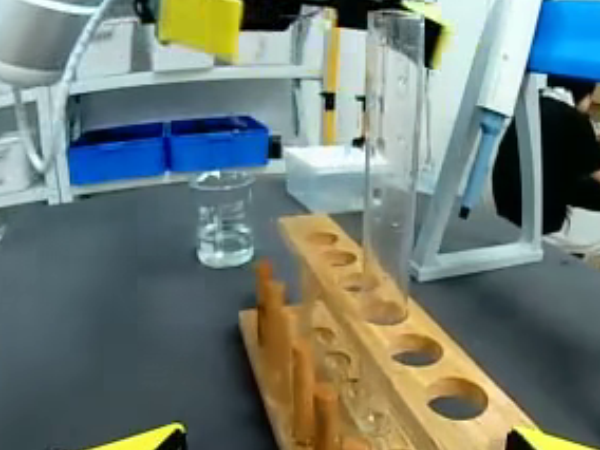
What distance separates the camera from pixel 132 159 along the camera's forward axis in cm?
169.5

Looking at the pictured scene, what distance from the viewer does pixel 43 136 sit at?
1594 millimetres

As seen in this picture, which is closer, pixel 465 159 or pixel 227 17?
pixel 227 17

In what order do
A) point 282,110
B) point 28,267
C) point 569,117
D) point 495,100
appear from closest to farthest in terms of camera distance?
point 495,100
point 28,267
point 569,117
point 282,110

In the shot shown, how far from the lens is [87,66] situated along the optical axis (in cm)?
160.4

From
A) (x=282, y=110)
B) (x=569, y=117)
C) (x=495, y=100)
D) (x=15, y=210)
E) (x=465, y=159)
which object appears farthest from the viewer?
(x=282, y=110)

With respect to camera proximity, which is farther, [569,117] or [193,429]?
[569,117]

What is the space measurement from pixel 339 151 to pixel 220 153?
123.1 cm

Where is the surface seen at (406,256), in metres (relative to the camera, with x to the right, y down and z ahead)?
(0.043, 0.013, 0.177)

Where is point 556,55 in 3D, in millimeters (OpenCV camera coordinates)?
(189, -135, 282)

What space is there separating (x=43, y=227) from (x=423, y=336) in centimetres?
57.6

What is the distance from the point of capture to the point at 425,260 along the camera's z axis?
1.309ft

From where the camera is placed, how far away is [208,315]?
0.350 meters

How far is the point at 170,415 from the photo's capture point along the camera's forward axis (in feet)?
0.792

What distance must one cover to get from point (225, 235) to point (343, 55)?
2139 mm

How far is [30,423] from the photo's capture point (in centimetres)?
22.4

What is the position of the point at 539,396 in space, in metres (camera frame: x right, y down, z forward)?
(0.155, 0.109, 0.243)

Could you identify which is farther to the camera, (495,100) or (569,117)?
(569,117)

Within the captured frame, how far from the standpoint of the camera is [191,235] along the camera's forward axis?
0.516m

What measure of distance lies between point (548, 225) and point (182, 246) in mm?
1428

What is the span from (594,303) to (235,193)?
0.357m

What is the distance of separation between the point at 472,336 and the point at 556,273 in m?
0.175

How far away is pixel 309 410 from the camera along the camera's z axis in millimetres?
195
